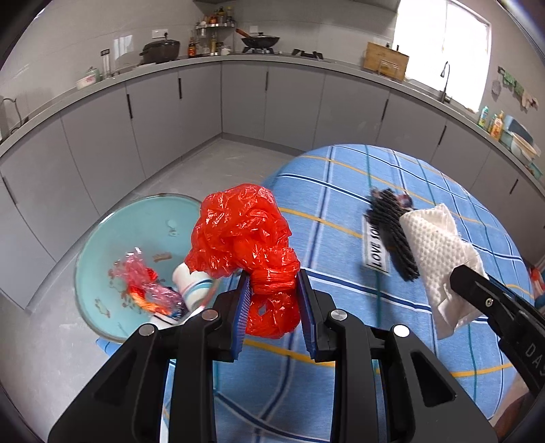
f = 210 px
(1) The light blue bin at [102, 245]: less than 0.2 m from camera? Reply YES or NO.
Solution: NO
(2) Q: distance between the light blue bin at [102, 245] and the countertop at [273, 61] (meters)?
Solution: 1.460
(3) Please tell me whether the pink wrapper at [142, 279] or the crumpled red plastic bag at [242, 234] is farther from the camera.
Solution: pink wrapper
(4) Guess how far the countertop at [273, 61] is from the lens. (Unit: meters)
Solution: 1.115
(5) Depth reading at point [173, 203] (meters)?
Solution: 0.294
(6) Which is further into the scene, the white printed card at [374, 252] or the white cup at [190, 284]?
Solution: white cup
(7) How far is the white cup at [190, 284] to point [125, 181] (meters)?
Solution: 1.079
